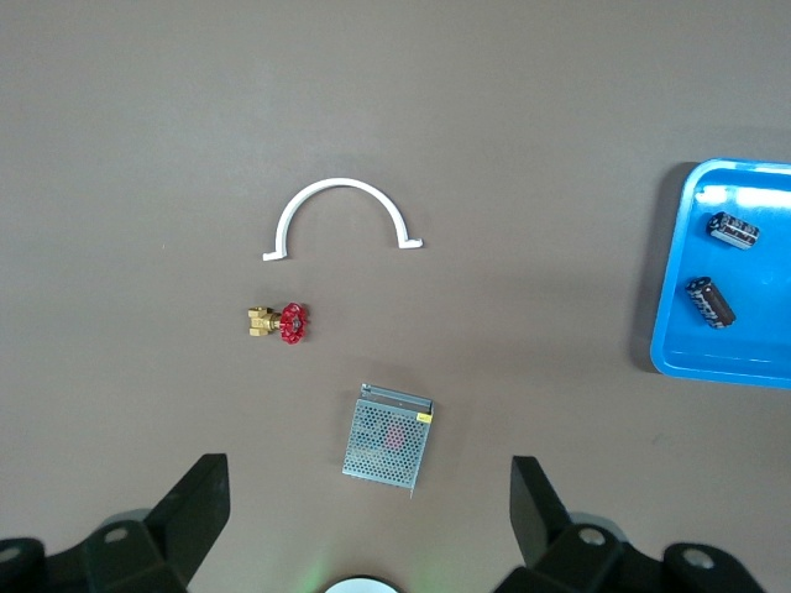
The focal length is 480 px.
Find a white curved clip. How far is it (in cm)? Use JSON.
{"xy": [404, 243], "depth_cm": 58.6}
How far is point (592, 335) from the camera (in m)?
0.619
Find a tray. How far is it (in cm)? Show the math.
Position in the image: (748, 352)
Edges: (719, 381), (737, 161)
Span in the image = sqrt((737 - 719)^2 + (381 - 161)^2) = 221 px
Physical span: about 26.4 cm
Depth = focal length * physical span / span in the image = 480 * 26.4 / 221 = 57.3 cm
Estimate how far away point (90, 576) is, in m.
0.093
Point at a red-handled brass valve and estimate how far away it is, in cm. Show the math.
Position in the image: (289, 321)
Edges: (250, 323), (307, 323)
Span in the image = 307 - 250 = 57 px
Physical span: about 7.4 cm
Depth = focal length * physical span / span in the image = 480 * 7.4 / 57 = 62.3 cm
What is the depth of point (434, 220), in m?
0.603
